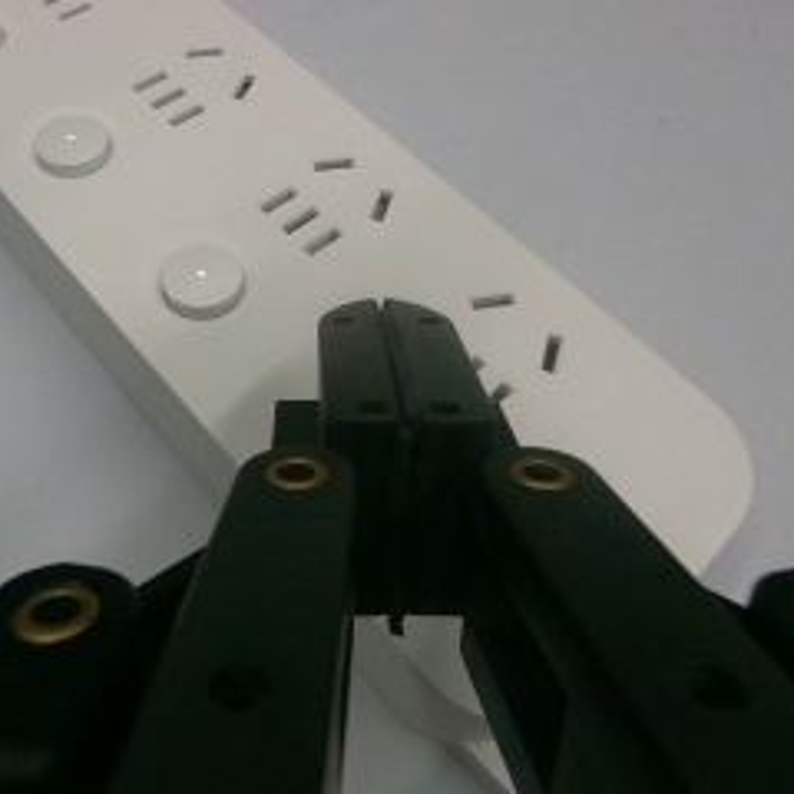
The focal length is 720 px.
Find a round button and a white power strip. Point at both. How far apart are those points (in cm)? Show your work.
Round button: at (203, 272), depth ≈ 12.6 cm
White power strip: at (206, 206), depth ≈ 13.5 cm
Offset in the image plane ≈ 1.4 cm
Depth offset = 13.5 − 12.6 = 0.9 cm
Straight-line distance = √(offset in the image plane² + depth offset²) = √(1.4² + 0.9²) = 1.7 cm
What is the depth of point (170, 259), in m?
0.127
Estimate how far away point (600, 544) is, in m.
0.065
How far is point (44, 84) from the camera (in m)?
0.149
